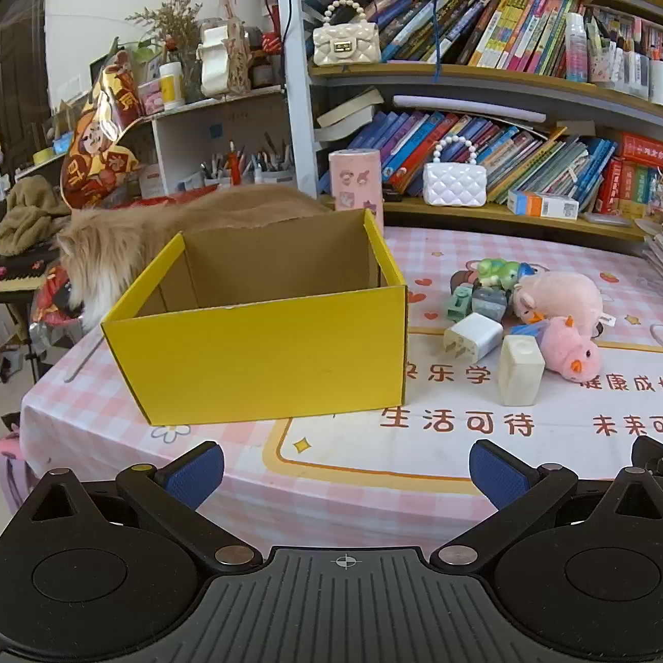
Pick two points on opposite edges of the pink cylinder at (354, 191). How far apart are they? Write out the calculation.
True size ~ 8.5 cm
Edge pixels: (331, 193), (382, 190)
Apparent size = sqrt((382 - 331)**2 + (193 - 190)**2) = 51 px
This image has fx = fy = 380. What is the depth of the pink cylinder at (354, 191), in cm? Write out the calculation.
Depth = focal length * true size / apparent size = 380 * 8.5 / 51 = 63.3 cm
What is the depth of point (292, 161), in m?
0.86
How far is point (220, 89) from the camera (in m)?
0.55
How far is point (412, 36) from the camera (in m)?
0.53
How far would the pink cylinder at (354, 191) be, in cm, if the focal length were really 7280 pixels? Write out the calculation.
Depth = focal length * true size / apparent size = 7280 * 8.5 / 51 = 1213.3 cm
